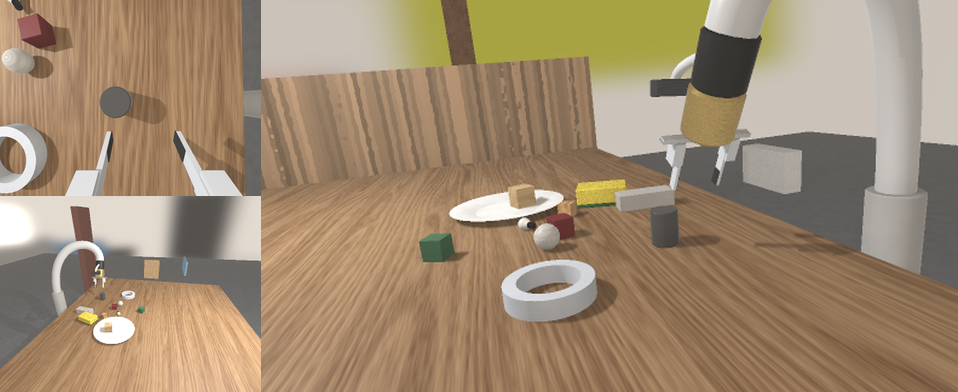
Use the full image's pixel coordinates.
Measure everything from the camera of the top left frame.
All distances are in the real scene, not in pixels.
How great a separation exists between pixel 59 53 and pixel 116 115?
0.529ft

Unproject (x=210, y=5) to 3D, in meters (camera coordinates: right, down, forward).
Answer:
(0.135, -0.155, 0.203)

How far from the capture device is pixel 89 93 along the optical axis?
0.214 metres

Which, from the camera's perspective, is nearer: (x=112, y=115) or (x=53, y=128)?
(x=112, y=115)

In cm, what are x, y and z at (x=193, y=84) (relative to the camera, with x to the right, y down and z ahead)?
(10.7, -2.3, 20.4)

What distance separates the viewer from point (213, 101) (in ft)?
0.662

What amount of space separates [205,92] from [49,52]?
0.928 ft

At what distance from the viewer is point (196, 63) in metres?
0.204

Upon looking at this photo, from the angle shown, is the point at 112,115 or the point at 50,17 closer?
the point at 112,115

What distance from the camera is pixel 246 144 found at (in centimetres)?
80.5

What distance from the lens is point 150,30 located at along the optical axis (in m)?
0.208

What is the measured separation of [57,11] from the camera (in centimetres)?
21.8

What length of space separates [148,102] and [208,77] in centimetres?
10.9

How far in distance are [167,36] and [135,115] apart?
0.144 meters

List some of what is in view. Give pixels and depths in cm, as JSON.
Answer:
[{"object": "cube", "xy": [36, 31], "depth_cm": 18.4}, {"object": "cylinder", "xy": [115, 102], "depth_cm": 15.8}, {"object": "ball", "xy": [17, 61], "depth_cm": 18.5}]

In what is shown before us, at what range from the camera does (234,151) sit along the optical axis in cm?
19.9

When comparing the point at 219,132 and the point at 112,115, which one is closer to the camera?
the point at 112,115

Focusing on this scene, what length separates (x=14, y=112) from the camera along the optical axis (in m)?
0.222
